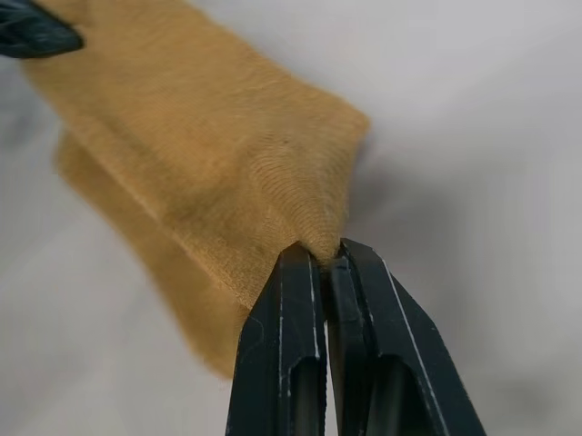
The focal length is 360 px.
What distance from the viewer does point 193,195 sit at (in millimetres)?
113

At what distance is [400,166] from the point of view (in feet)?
0.517

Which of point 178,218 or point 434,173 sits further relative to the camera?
point 434,173

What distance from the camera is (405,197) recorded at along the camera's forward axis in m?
0.152

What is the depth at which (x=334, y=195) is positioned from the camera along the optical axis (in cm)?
9.7

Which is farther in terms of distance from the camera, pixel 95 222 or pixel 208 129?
pixel 95 222

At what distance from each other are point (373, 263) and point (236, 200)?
0.048 metres

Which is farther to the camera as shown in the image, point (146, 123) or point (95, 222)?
point (95, 222)

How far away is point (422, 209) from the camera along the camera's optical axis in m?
0.149

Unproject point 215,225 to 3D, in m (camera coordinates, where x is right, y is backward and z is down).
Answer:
(-0.021, -0.107, 0.002)

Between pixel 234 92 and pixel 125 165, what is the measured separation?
0.048 metres

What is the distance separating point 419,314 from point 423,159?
10.8 centimetres

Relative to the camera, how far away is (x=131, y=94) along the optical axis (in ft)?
0.469

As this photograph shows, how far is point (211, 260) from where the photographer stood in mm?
104

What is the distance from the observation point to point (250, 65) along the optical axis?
5.62 inches

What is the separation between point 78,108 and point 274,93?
0.081 meters

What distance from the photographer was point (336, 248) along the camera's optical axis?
0.084 meters

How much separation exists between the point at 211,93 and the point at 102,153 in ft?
0.153

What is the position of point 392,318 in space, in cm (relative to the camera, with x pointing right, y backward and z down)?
(1.9, -6.4, 1.8)

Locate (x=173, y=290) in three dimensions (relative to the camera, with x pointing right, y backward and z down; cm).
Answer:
(-4.1, -13.1, 2.6)

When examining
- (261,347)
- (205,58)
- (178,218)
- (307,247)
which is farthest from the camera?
(205,58)

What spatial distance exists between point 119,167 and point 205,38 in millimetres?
69

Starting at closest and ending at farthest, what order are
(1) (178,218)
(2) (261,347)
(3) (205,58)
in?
(2) (261,347)
(1) (178,218)
(3) (205,58)
